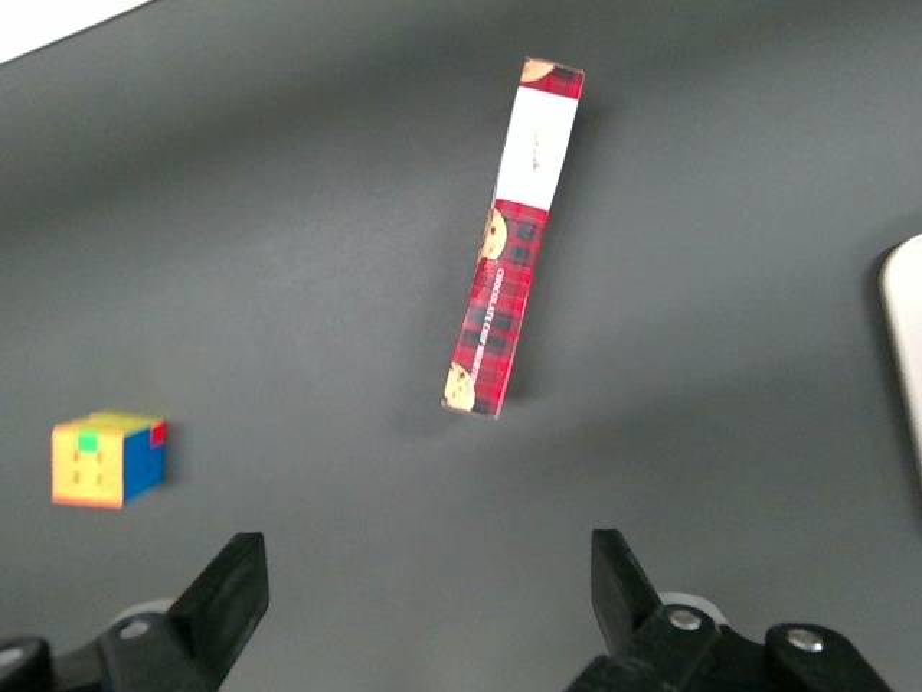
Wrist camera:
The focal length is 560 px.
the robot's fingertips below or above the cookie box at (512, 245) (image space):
below
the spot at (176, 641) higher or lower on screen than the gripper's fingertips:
lower
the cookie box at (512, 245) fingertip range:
25 cm
